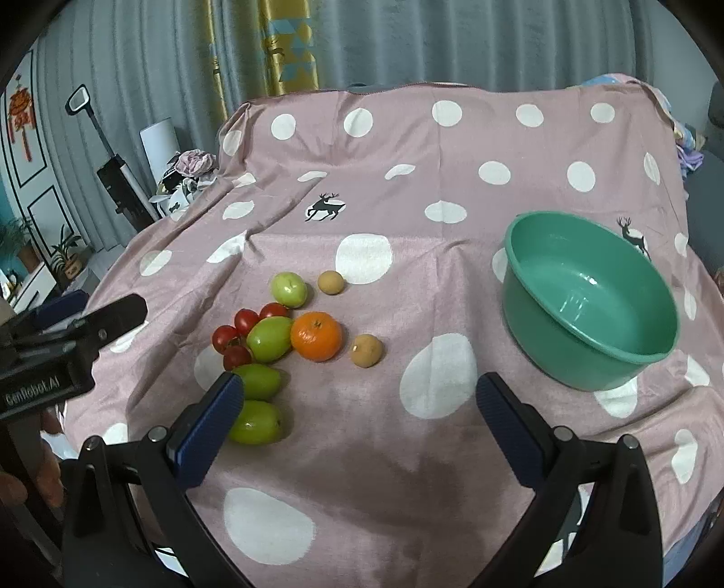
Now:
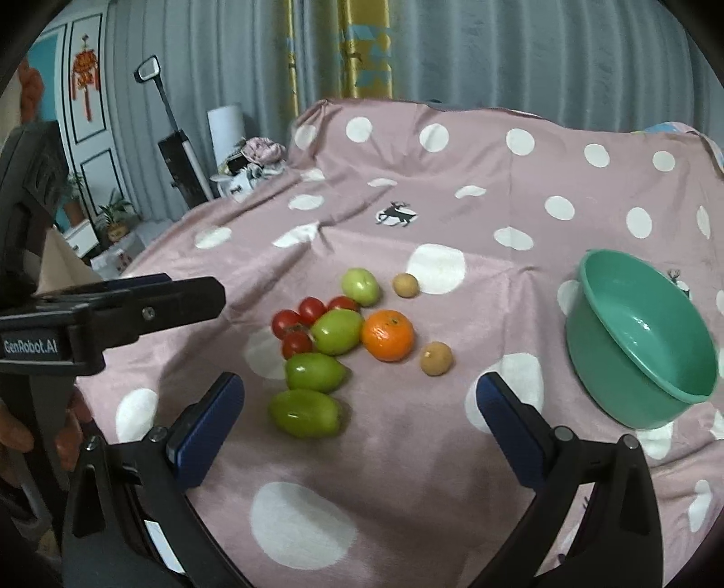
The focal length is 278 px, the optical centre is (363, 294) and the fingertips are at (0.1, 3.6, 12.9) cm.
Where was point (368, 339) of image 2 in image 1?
[296, 343]
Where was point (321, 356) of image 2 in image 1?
[256, 366]
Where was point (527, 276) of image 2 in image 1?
[456, 251]
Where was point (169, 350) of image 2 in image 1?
[131, 382]
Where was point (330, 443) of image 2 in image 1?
[276, 447]
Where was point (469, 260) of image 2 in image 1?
[394, 245]
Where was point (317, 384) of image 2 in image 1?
[256, 393]
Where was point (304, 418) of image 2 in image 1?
[250, 427]
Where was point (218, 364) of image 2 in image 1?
[173, 388]
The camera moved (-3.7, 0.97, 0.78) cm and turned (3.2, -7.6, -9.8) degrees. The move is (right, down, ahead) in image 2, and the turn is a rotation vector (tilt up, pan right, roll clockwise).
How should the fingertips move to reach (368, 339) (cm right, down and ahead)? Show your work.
In image 1: (296, 343)
Lens distortion: small
Corrected for the turn = (296, 343) rotated by (-3.2, 7.6, 9.8) degrees = (325, 349)
Disparity in x = 325 − 368 = -43 px
Pixels from centre = 325 − 363 = -38 px
Depth = (focal length × move right − pixels from centre × move ahead) ÷ disparity = (278 × (-3.7) − (-38) × 0.78) ÷ (-43) = (-1028.6 − (-29.64)) ÷ (-43) = -998.96 ÷ (-43) = 23.2 cm
Right of the camera = (x − centre x) × depth ÷ focal length = (368 − 363) × 23.2 ÷ 278 = 0.4 cm
Down from the camera = (y − centre y) × depth ÷ focal length = (339 − 294) × 23.2 ÷ 278 = 3.8 cm
From the fingertips = (right, down, depth) − fingertips = (0.4, 3.8, 23.2) − (0.1, 3.6, 12.9) = (0.3, 0.2, 10.3) cm
Is that point where the fingertips would close? no
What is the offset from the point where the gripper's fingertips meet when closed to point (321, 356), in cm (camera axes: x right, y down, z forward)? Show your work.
In image 1: (256, 366)
Lens distortion: too large to triangulate
Depth ≈ 20.5 cm
Right of the camera ≈ -3.2 cm
Down from the camera ≈ 4.7 cm
From the fingertips = (right, down, depth) − fingertips = (-3.2, 4.7, 20.5) − (0.1, 3.6, 12.9) = (-3.3, 1.1, 7.6) cm
Is that point where the fingertips would close? no
